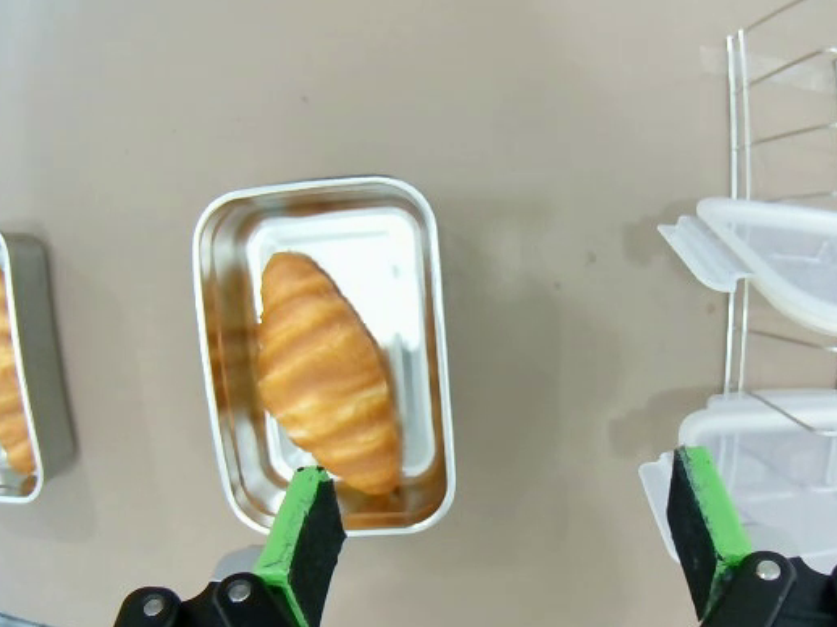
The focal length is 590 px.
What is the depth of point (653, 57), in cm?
32.3
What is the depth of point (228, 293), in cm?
30.6
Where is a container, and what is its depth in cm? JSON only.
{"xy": [365, 227], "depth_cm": 32.6}
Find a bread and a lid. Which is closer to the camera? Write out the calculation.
Bread: pixel (325, 388), depth ≈ 29.6 cm
Lid: pixel (774, 243), depth ≈ 26.6 cm
Compare the depths: 26.6 < 29.6
Closer to the camera: lid
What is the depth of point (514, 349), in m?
0.344
